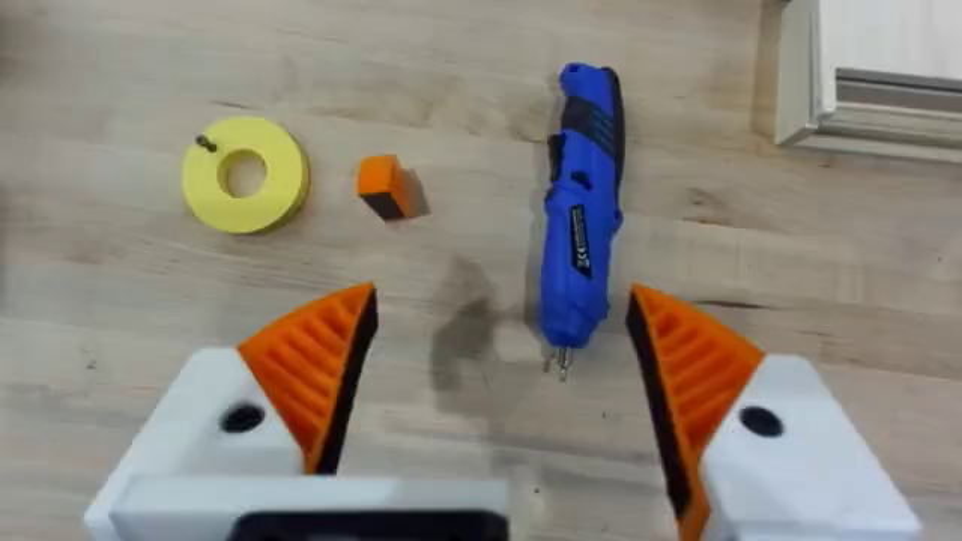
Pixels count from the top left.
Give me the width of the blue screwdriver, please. 5.2 centimetres.
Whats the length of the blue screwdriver 20.3 centimetres.
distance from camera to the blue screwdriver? 38.8 centimetres.
